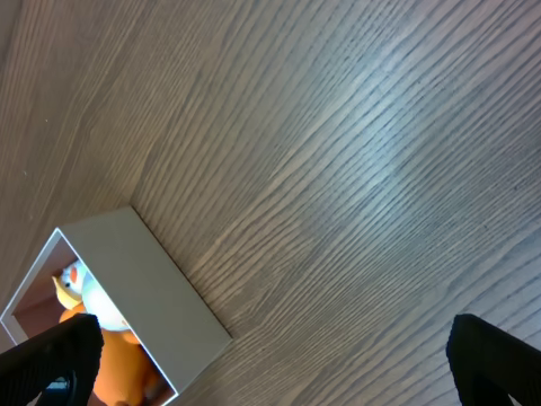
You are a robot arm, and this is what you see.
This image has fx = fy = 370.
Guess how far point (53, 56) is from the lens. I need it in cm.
Point (53, 56) sits about 42 cm away.
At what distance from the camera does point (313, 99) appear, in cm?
Estimated at 30 cm.
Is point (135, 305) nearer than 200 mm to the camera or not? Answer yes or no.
No.
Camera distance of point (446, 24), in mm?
Somewhere near 249 mm.
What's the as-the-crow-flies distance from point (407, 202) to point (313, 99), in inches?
Looks like 4 in.
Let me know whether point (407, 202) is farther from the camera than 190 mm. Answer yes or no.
Yes.
